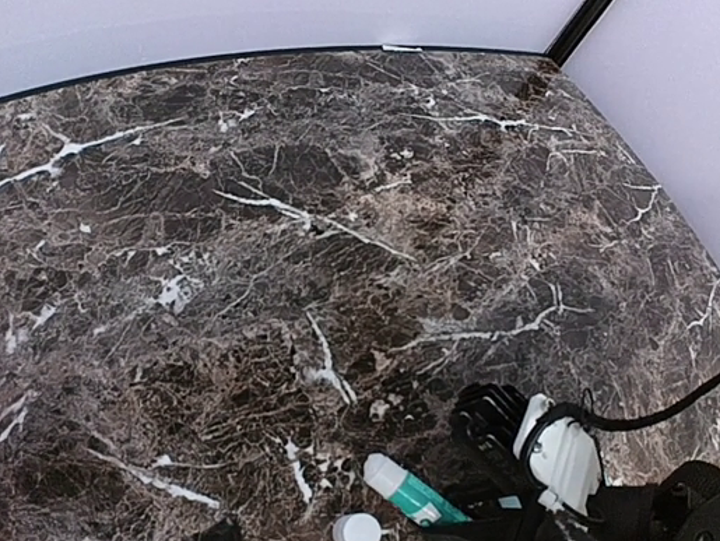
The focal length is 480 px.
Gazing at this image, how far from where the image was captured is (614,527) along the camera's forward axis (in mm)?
189

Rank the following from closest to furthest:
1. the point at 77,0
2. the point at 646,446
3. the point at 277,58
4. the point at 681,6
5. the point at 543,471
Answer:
the point at 543,471 < the point at 77,0 < the point at 646,446 < the point at 277,58 < the point at 681,6

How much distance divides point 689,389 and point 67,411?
1.879 feet

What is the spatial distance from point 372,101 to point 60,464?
434 mm

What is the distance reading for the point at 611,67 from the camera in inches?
28.56

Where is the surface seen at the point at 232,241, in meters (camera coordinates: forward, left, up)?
(0.345, 0.094, 0.022)

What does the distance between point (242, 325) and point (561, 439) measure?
0.689 feet

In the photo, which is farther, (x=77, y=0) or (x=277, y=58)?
(x=277, y=58)

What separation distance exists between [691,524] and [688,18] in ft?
2.587

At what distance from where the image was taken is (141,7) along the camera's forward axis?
0.377 meters

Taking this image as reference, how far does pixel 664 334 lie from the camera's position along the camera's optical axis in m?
0.460

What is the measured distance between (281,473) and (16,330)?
0.196 meters

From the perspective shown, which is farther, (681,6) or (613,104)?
(613,104)

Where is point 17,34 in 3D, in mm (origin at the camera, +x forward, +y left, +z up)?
(318, 307, 212)

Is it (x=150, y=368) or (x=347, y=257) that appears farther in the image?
(x=347, y=257)

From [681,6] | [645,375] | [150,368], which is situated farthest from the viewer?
[681,6]

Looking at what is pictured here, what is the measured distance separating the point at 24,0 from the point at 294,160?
0.957ft

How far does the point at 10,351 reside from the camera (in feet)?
0.812

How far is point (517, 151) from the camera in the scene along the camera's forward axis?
1.750 feet

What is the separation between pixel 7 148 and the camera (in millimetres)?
317

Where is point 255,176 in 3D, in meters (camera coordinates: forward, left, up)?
(0.384, 0.086, 0.077)

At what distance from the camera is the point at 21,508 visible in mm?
204

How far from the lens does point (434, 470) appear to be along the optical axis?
30.2cm
